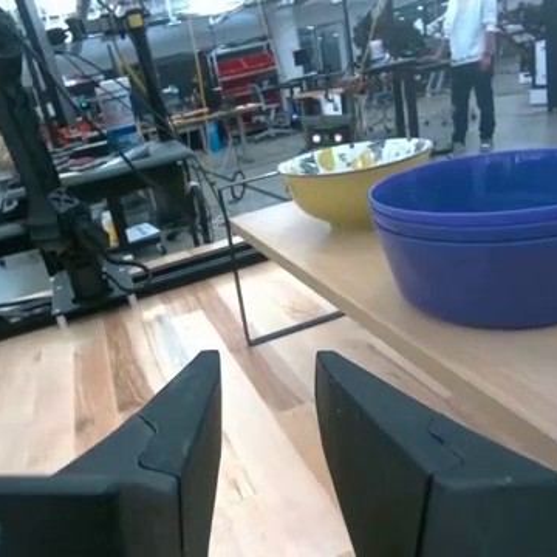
### Along the approach vector, what's the offset from the TCP to the top blue bowl near (529, 186)?
Options: 50.5 cm | 18.0 cm | 25.4 cm | 35.8 cm
18.0 cm

### Alignment to the top blue bowl near (529, 186), two components please: lateral and vertical.
Options: 16.0 cm right, 0.9 cm up | 16.0 cm left, 0.9 cm up
16.0 cm right, 0.9 cm up

